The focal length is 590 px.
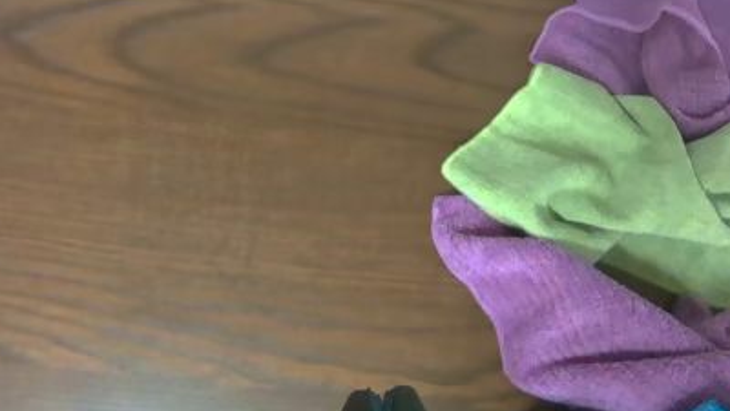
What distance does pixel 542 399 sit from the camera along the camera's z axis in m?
0.416

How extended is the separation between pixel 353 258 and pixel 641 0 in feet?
0.927

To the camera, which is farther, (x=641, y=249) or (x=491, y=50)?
(x=491, y=50)

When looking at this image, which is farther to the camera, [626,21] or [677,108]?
[626,21]

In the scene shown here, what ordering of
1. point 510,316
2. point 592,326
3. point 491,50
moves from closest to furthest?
point 592,326, point 510,316, point 491,50

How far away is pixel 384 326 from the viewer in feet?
1.399

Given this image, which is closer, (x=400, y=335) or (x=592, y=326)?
(x=592, y=326)

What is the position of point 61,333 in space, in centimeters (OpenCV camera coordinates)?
(-21.9, 9.2, 42.8)

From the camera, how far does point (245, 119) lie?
455 millimetres

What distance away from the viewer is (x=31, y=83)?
18.18 inches

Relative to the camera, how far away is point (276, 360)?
42.3cm

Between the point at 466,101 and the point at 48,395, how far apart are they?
0.374 metres

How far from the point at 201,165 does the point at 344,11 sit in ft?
0.537

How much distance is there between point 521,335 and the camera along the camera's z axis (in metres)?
0.399

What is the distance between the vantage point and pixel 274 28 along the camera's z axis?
18.42 inches

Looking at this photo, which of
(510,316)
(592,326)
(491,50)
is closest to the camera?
(592,326)

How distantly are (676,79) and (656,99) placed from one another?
1.9cm

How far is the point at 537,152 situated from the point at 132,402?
1.112ft

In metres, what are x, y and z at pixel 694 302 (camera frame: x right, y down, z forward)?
(0.231, 0.068, 0.409)

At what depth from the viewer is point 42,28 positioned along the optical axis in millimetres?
470

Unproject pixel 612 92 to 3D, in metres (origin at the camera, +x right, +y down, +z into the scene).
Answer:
(0.178, -0.081, 0.424)

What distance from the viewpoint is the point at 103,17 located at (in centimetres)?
47.1

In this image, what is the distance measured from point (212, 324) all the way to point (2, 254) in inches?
6.52
